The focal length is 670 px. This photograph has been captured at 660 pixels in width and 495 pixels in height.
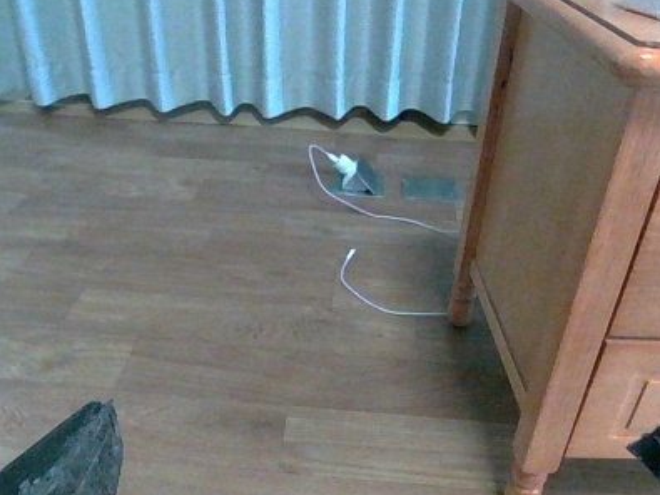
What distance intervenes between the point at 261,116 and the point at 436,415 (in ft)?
3.59

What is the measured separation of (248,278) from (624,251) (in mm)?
694

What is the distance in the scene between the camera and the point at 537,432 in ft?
2.07

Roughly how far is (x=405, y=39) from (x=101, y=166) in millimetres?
776

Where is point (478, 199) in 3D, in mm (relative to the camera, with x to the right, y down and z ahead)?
(198, -62, 899)

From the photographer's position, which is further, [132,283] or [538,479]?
[132,283]

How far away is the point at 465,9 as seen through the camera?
160.2cm

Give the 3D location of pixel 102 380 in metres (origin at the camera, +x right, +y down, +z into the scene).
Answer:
(-0.308, 0.180, 0.886)

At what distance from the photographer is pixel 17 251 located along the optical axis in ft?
3.78

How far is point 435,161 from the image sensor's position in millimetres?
1562

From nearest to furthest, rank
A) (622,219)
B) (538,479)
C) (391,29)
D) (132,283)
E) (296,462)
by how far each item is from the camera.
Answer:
(622,219) < (538,479) < (296,462) < (132,283) < (391,29)

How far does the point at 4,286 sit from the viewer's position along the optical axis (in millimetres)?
1057

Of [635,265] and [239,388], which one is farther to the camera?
[239,388]

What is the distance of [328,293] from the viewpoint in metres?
1.08

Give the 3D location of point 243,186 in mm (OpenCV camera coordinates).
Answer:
(-182, -126, 1409)

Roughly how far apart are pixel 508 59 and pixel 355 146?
859mm

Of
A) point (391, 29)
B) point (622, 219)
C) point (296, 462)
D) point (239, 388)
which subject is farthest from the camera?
point (391, 29)

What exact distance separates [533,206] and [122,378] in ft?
1.89

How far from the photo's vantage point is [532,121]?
68.8cm

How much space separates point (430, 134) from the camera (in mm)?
1707

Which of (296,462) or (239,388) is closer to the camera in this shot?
(296,462)

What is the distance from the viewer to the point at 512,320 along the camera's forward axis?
75.5 centimetres

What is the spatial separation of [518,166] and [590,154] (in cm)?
20.5
